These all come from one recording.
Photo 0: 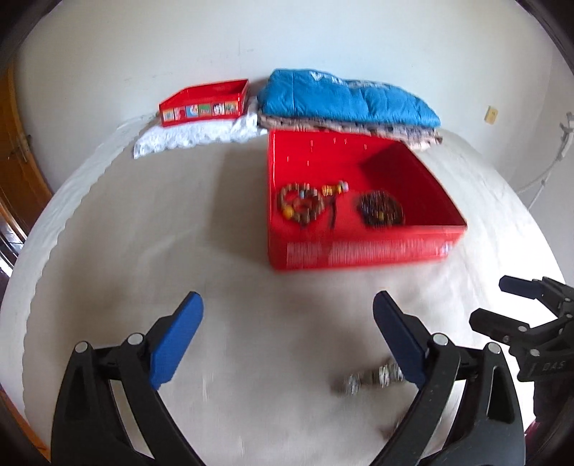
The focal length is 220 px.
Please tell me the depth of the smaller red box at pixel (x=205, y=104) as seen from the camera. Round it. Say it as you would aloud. Seventeen inches.
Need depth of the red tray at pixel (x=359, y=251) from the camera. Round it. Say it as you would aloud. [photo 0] Nine inches.
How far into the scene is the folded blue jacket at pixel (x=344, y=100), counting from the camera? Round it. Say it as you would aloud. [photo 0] Seventeen inches.
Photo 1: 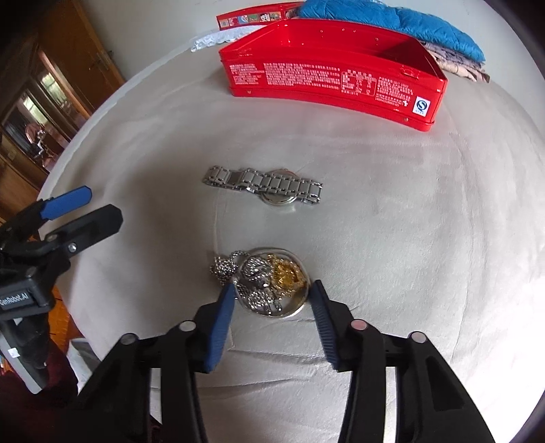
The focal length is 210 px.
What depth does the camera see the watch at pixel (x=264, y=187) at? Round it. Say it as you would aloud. Six inches.
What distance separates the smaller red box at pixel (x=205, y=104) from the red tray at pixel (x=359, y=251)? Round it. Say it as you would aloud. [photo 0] Nineteen inches.
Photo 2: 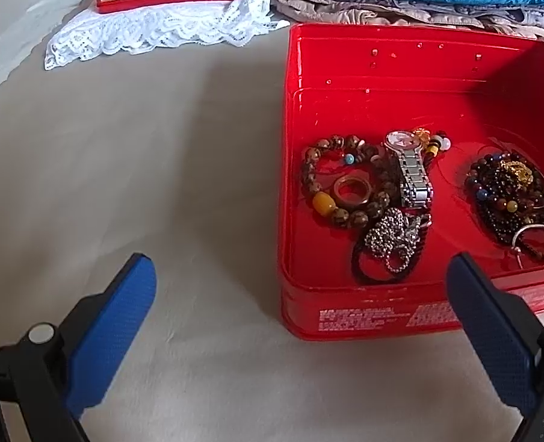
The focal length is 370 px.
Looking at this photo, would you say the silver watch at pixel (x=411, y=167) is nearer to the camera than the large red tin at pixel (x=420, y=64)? Yep.
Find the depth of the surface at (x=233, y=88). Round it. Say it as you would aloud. Thirteen inches.
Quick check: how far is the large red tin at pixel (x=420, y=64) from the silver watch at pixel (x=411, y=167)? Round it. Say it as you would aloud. Five inches.
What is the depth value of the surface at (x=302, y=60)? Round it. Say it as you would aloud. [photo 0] Twenty-two inches.
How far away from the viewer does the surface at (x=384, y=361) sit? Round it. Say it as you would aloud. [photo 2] Seven inches.
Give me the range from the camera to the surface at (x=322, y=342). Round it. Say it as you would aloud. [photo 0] Eight inches.
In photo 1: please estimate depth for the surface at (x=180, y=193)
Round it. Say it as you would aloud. Seven inches.
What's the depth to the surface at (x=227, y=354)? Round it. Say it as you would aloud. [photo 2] Eight inches.
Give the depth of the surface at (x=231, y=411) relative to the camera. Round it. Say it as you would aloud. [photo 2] Seven inches.
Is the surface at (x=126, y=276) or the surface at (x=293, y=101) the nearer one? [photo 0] The surface at (x=126, y=276).
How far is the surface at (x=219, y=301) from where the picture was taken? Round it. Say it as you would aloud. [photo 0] Eight inches.
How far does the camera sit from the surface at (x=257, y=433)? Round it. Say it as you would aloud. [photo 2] Seven inches.
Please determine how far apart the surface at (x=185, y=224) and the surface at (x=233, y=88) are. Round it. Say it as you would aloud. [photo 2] Six inches.
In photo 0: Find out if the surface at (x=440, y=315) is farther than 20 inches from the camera Nope.
